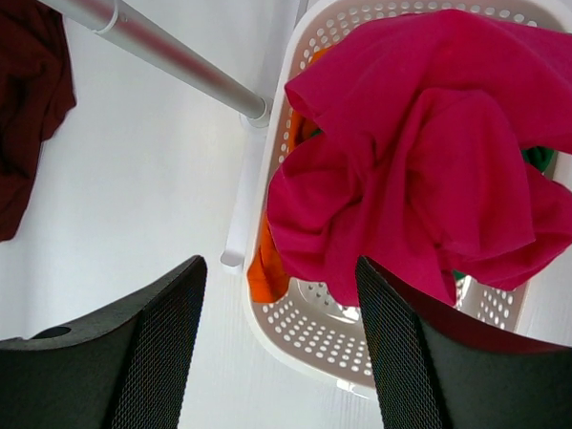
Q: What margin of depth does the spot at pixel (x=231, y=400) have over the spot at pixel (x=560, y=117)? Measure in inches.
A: 9.1 inches
